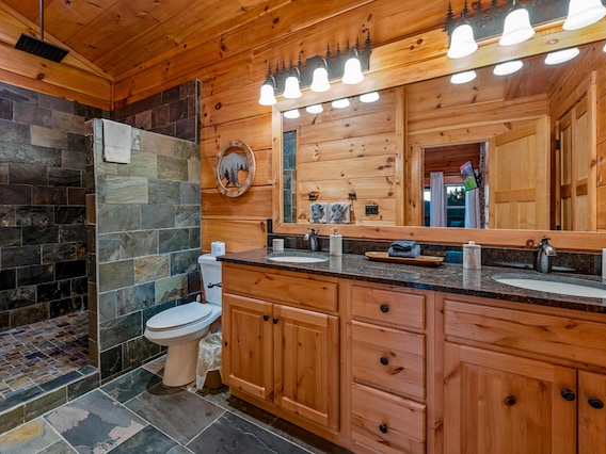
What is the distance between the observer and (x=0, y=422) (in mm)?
1516

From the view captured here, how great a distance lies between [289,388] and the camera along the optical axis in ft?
5.26

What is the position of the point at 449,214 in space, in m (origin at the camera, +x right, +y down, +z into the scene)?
(0.80, -0.07, 1.73)

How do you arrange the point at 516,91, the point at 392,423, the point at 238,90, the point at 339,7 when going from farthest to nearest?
the point at 238,90
the point at 339,7
the point at 516,91
the point at 392,423

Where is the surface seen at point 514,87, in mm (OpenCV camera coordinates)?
(1038, -686, 1571)

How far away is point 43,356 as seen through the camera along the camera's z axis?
2.14 metres

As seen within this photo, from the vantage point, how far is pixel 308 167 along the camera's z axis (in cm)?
216

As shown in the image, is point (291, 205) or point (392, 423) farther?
point (291, 205)

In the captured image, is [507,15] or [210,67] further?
[210,67]

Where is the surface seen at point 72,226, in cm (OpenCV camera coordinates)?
(-230, -1, 295)

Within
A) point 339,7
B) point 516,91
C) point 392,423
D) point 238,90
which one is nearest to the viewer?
point 392,423

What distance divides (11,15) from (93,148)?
1.83 meters

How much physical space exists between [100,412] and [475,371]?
6.43ft

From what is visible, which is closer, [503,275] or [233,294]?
[503,275]

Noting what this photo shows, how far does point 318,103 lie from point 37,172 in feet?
8.64

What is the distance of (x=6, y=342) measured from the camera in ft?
7.70

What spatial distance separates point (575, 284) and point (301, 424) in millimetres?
1428

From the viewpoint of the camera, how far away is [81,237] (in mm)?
3014

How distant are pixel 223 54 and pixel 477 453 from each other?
295 centimetres

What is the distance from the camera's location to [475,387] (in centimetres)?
117

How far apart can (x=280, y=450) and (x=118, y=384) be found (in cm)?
123

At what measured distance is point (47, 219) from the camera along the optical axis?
2.78 meters

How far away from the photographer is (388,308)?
4.34 feet
